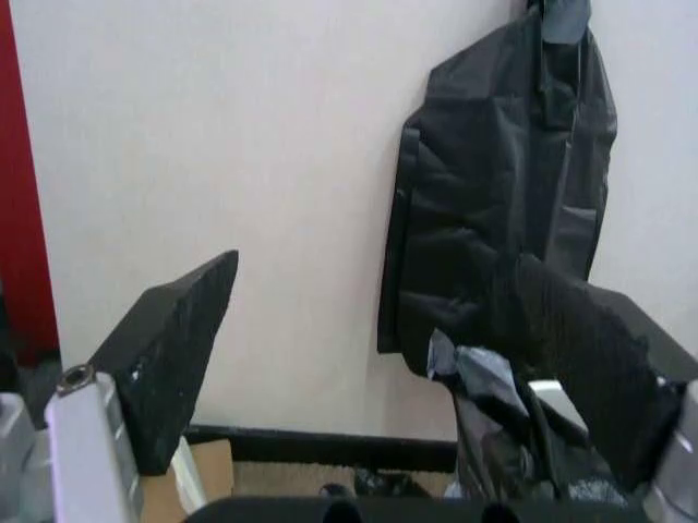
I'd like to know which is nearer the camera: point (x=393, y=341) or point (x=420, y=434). point (x=393, y=341)
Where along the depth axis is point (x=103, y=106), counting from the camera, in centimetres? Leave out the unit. 42
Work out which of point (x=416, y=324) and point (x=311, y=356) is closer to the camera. point (x=416, y=324)
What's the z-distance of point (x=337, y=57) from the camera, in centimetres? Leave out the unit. 43
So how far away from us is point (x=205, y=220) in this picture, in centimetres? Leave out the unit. 47
